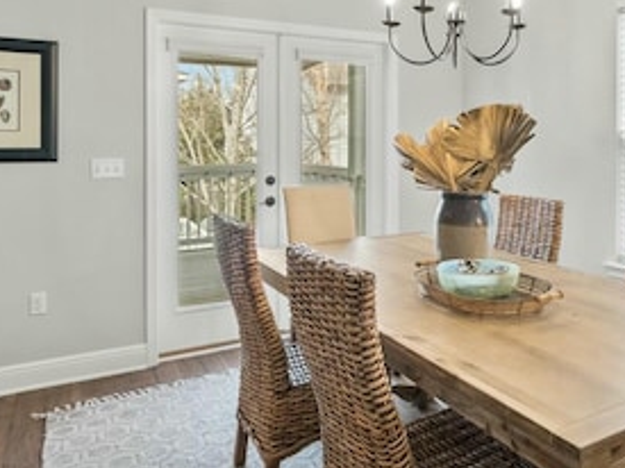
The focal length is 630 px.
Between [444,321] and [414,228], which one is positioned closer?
[444,321]

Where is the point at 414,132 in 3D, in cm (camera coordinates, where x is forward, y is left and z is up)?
(452, -76, 75)

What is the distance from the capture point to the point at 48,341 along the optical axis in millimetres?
3883

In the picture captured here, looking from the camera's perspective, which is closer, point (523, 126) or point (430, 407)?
point (523, 126)

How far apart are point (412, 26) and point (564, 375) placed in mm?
3507

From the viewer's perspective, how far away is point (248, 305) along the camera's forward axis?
2.28m

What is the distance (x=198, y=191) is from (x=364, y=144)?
116cm

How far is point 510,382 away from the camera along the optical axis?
4.47 feet

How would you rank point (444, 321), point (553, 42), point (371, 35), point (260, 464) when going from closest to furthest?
point (444, 321), point (260, 464), point (553, 42), point (371, 35)

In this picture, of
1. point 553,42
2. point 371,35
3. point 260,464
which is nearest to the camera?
point 260,464

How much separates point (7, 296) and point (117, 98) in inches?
45.6

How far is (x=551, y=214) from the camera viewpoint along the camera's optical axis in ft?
9.04

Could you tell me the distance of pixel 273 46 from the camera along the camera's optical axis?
162 inches

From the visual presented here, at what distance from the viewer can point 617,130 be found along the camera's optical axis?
3185 mm

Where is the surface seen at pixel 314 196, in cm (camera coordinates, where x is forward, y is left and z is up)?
(331, -4, 20)

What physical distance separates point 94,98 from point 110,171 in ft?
1.36

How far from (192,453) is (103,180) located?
1.65 metres

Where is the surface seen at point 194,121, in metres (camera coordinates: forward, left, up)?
(4.06, 0.68, 0.71)

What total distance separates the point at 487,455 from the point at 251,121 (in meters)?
2.88

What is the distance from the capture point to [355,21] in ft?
13.9

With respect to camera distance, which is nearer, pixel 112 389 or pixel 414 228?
pixel 112 389

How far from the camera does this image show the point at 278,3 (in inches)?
160

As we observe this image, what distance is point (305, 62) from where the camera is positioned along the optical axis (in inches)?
166
